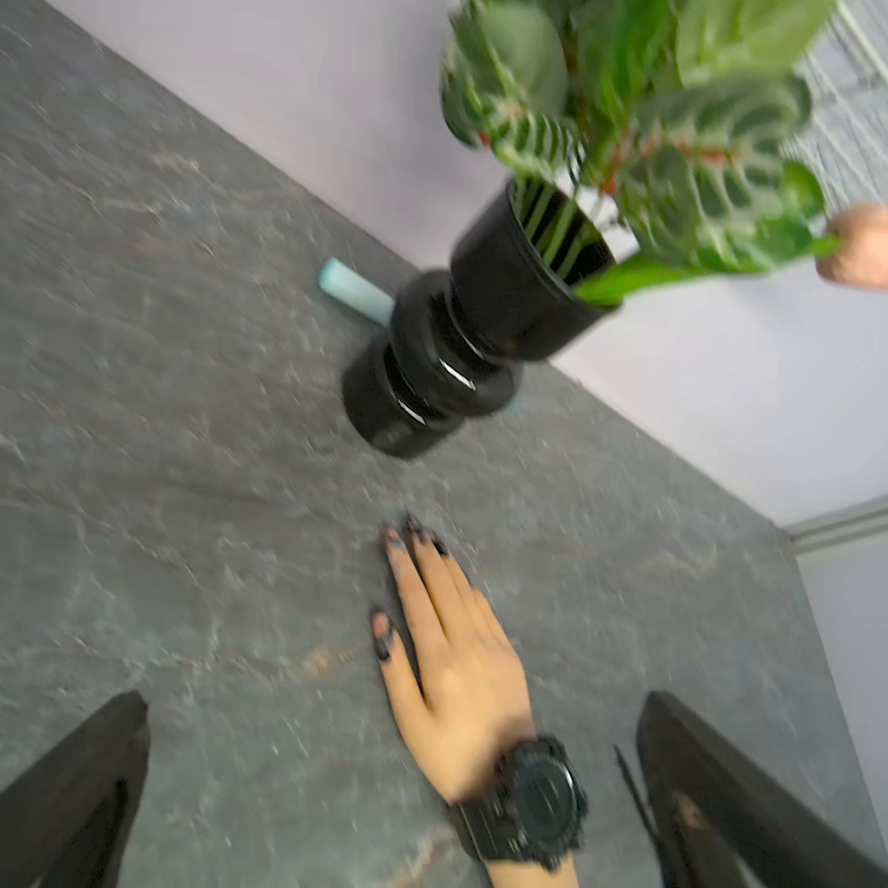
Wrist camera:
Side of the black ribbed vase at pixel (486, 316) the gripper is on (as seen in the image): left
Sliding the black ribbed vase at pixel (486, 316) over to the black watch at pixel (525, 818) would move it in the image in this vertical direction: down.
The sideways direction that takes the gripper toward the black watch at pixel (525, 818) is right.
